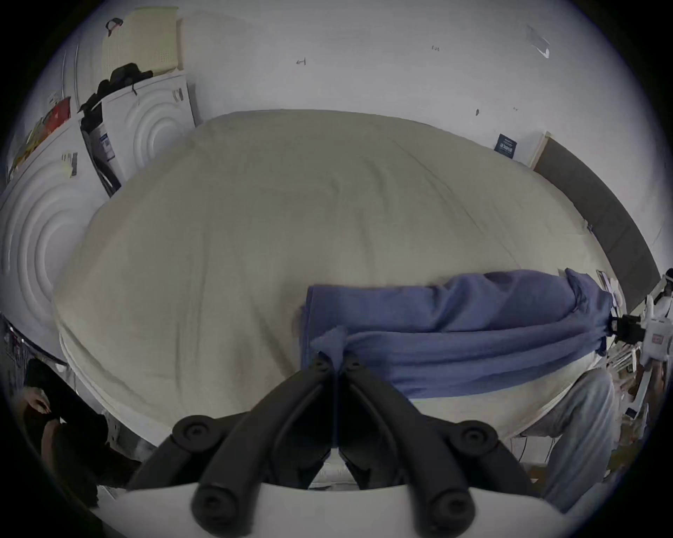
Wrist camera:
### Relative to the camera, is the point at (501, 216) farther off than the point at (292, 127)? Return a boolean.
False

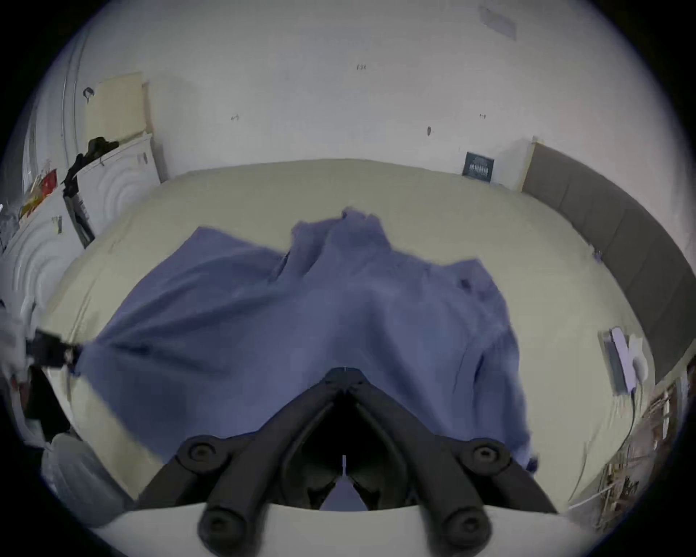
### Relative to the camera, is the point at (520, 348) farther off than the point at (456, 237)? Return a boolean.
False

